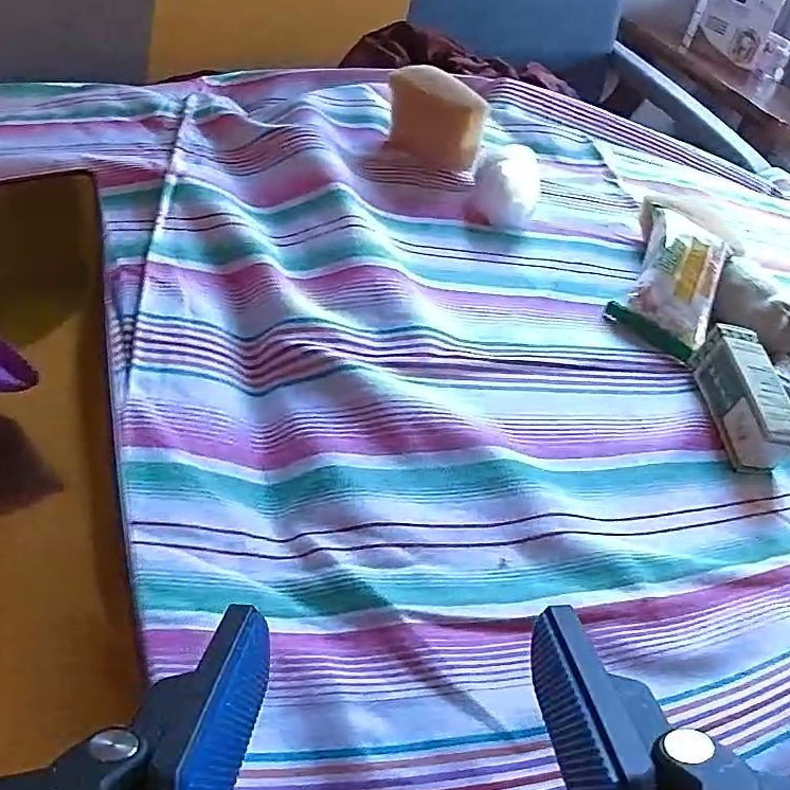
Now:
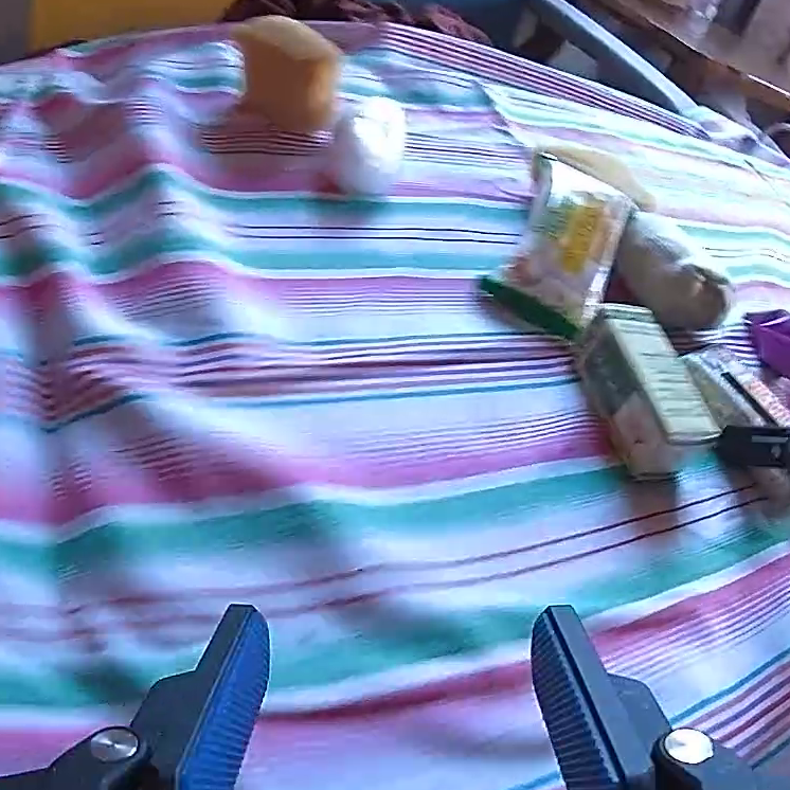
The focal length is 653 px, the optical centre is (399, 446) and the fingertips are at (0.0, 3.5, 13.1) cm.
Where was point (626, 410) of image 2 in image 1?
[734, 413]
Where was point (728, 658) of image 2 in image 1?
out of view
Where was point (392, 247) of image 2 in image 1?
[534, 273]
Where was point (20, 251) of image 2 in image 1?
[215, 243]
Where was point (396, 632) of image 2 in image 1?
[569, 566]
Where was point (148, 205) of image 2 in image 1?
[331, 217]
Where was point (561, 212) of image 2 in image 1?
[674, 251]
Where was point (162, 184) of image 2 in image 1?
[343, 200]
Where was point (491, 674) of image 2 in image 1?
[646, 604]
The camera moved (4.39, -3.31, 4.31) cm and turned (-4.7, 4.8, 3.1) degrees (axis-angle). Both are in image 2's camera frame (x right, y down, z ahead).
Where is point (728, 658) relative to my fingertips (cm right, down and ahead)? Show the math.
In image 1: out of view, so can't triangulate
Depth ≈ 20.9 cm
Right of the camera ≈ 12.1 cm
Down from the camera ≈ 7.8 cm
From the fingertips = (right, down, depth) - fingertips = (12.1, 7.8, 20.9) - (0.0, 3.5, 13.1) = (12.1, 4.3, 7.8) cm
Between the fingers? no
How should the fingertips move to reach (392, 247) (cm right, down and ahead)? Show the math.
In image 1: (534, 273)
Lens distortion: too large to triangulate
Depth ≈ 30.4 cm
Right of the camera ≈ -0.3 cm
Down from the camera ≈ -9.6 cm
From the fingertips = (right, down, depth) - fingertips = (-0.3, -9.6, 30.4) - (0.0, 3.5, 13.1) = (-0.3, -13.1, 17.3) cm
Between the fingers? no
